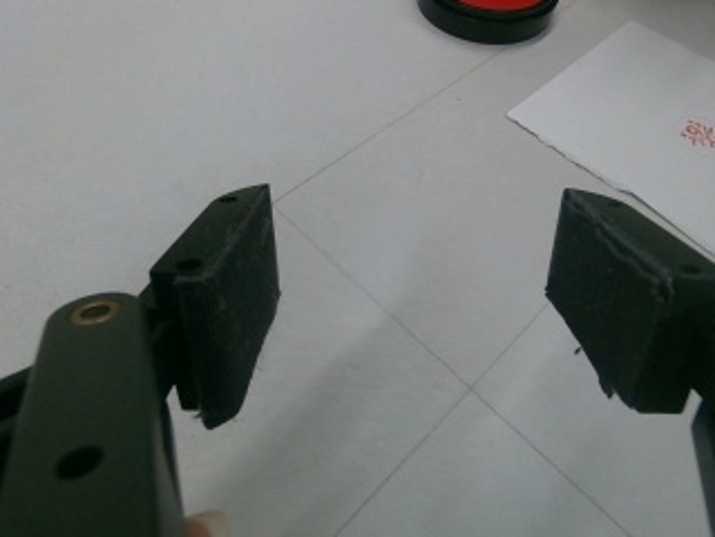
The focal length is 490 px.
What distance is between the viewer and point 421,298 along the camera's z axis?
155 mm

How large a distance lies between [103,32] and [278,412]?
193 millimetres

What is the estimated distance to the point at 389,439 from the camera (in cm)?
13.2

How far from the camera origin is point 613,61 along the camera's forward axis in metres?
0.22

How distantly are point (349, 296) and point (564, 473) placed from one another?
7.9 centimetres

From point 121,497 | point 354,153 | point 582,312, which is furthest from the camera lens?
point 354,153

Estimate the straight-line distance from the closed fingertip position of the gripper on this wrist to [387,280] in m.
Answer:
0.05

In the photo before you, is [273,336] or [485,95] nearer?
[273,336]

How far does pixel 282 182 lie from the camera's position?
7.05 inches

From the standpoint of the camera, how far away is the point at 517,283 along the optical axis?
159 mm

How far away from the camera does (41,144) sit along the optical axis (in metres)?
0.19

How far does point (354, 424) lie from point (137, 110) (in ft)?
0.49

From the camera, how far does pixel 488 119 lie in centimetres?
19.9

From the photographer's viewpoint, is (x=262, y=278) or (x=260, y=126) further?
(x=260, y=126)

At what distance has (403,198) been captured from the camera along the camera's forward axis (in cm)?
17.7

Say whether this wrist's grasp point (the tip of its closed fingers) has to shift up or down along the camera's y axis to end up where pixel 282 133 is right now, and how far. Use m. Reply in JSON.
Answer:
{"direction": "up", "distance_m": 0.049}

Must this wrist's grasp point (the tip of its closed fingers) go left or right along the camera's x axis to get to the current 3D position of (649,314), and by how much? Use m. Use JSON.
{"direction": "right", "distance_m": 0.036}

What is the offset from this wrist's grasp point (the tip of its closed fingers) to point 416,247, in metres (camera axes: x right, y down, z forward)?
(0.010, -0.003, 0.058)

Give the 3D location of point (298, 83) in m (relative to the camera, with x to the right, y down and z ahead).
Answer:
(-0.025, -0.079, 0.208)

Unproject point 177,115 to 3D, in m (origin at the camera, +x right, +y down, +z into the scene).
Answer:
(-0.071, -0.061, 0.196)

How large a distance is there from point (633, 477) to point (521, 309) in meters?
0.06

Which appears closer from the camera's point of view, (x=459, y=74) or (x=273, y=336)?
(x=273, y=336)

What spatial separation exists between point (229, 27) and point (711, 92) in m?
0.22

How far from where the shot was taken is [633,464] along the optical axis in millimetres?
129

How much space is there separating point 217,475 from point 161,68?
0.17 metres

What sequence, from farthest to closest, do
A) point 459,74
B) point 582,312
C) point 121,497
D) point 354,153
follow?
1. point 459,74
2. point 354,153
3. point 582,312
4. point 121,497

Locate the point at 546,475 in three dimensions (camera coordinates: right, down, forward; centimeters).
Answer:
(5.1, 5.6, 12.8)
